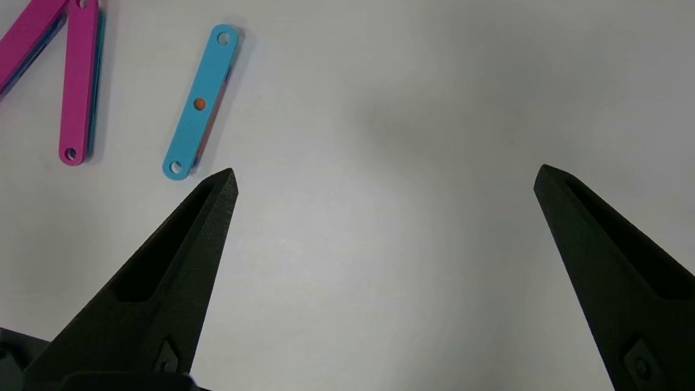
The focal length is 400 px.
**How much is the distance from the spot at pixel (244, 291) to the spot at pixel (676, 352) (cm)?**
Around 29.0 centimeters.

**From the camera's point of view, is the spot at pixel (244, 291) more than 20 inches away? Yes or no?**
No.

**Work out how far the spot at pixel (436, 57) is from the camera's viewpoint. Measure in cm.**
Around 29.1 centimeters.

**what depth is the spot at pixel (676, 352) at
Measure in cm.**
Around 7.0 centimeters.

